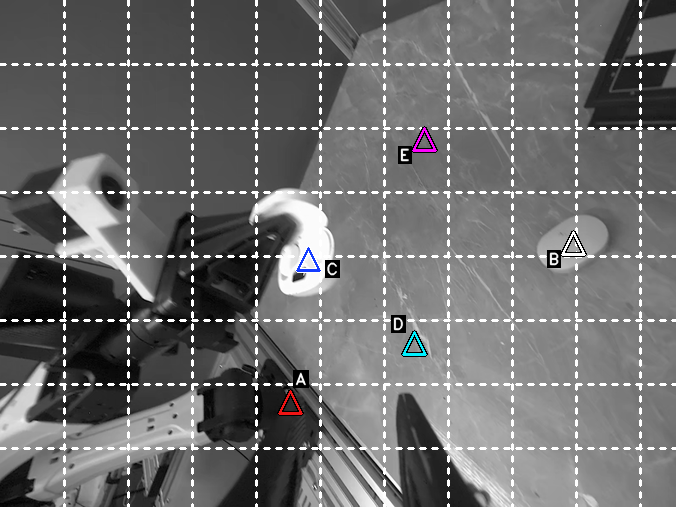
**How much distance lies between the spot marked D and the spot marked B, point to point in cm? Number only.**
21.0

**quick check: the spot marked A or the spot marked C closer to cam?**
spot marked A

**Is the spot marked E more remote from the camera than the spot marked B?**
Yes

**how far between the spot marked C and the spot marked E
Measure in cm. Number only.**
36.9

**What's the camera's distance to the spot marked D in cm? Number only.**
38.2

